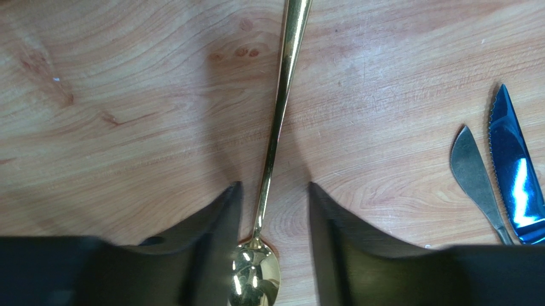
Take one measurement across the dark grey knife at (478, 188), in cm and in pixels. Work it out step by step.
True size ≈ 1.4 cm
Edge pixels: (466, 193), (490, 184)
Size in the image = √((490 − 466)² + (193 − 184)²) = 26 px
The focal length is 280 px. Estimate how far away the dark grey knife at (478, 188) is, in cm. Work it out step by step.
Distance = focal length × true size / size in the image = 280 × 1.4 / 26 = 15.1 cm
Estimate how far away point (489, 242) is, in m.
0.179
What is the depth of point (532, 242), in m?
0.173
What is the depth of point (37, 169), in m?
0.145
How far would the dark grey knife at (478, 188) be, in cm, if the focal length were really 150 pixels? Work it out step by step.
Distance = focal length × true size / size in the image = 150 × 1.4 / 26 = 8.1 cm
